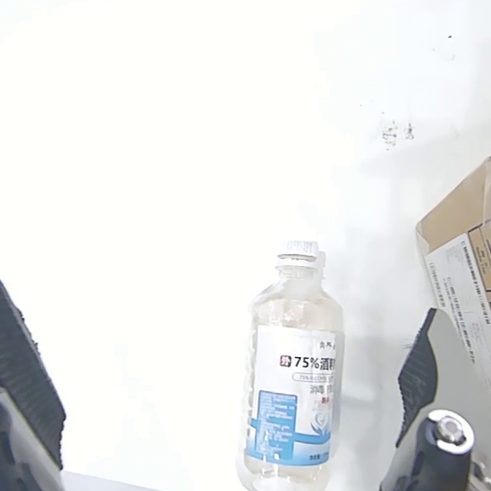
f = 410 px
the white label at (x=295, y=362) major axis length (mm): 88
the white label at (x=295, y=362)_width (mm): 55
